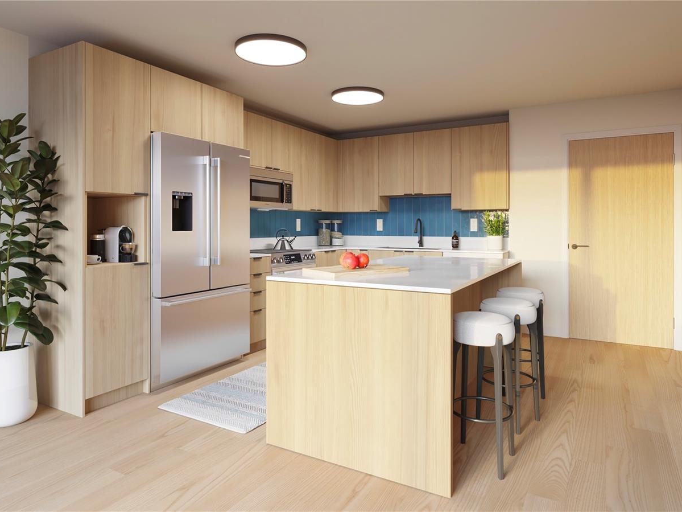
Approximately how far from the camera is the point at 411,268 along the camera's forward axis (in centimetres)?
294

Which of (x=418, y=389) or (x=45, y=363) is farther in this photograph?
(x=45, y=363)

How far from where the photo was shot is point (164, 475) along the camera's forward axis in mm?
2185

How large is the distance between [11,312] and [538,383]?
297 centimetres

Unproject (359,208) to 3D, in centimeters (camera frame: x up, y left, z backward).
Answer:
(59, -24, -600)

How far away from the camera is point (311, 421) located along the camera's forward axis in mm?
2333

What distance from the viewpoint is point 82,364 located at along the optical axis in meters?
2.88

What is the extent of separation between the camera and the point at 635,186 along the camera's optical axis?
14.7 ft

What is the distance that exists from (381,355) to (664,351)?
3547 millimetres

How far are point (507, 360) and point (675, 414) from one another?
140 centimetres

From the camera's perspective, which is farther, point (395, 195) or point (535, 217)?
point (395, 195)

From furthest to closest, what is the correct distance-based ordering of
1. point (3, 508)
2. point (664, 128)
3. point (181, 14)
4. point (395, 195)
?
1. point (395, 195)
2. point (664, 128)
3. point (181, 14)
4. point (3, 508)

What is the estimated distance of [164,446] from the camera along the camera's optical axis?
2490 millimetres

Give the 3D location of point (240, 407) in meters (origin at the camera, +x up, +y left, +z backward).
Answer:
(-0.94, 0.62, -2.99)

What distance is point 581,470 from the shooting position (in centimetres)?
216

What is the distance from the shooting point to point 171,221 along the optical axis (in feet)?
10.9

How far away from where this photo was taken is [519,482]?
207cm

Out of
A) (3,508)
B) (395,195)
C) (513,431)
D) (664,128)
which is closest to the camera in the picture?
(3,508)

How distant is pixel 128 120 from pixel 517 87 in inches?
126

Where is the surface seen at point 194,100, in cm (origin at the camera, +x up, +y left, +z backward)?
(116, 109, -358)

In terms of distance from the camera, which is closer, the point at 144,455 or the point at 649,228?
the point at 144,455

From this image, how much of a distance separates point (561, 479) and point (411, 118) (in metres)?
4.16

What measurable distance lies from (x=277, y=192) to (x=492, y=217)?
2369mm
